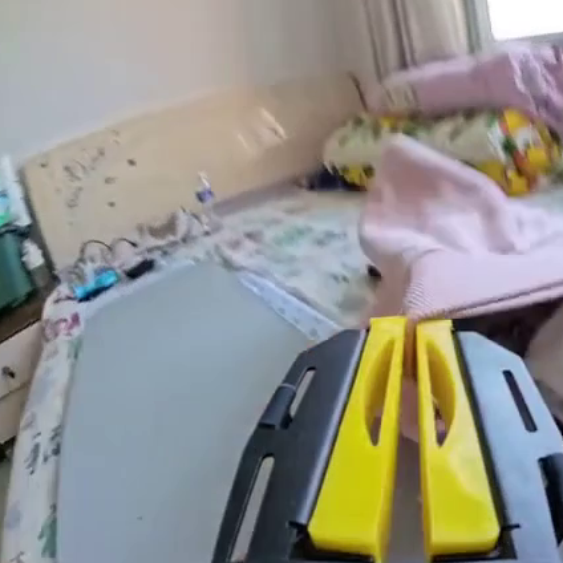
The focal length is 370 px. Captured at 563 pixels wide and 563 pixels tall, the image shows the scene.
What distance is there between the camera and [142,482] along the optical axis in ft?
1.39

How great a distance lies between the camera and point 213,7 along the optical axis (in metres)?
1.92

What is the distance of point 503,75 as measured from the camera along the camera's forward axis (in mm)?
1031

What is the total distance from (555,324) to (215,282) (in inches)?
36.11

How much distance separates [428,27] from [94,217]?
1.97 meters

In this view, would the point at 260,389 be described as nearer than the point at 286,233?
Yes

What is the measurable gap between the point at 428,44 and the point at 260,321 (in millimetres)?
1790

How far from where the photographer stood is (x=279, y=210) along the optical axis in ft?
5.71

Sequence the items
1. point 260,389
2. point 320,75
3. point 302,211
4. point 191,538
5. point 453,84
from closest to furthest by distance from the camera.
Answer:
point 191,538, point 260,389, point 453,84, point 302,211, point 320,75

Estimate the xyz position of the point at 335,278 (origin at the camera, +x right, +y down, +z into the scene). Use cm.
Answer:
(11.8, -0.8, 83.2)

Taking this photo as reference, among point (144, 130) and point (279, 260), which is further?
point (144, 130)

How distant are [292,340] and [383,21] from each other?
200.0 cm

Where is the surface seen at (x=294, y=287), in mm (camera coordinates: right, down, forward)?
(27, 13, 856)

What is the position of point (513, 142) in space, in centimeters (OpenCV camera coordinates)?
(74.1, -49.3, 103.3)

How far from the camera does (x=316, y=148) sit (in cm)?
235.0

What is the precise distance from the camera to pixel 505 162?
1026 mm

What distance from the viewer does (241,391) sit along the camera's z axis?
53.9 centimetres

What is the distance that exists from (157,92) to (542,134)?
6.322 feet

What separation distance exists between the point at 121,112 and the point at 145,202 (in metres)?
0.51

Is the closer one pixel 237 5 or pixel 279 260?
pixel 279 260

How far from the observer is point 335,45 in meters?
2.25

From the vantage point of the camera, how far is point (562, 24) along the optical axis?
1.21 meters

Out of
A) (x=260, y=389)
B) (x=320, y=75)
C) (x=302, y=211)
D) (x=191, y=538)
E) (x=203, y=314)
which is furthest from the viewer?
(x=320, y=75)
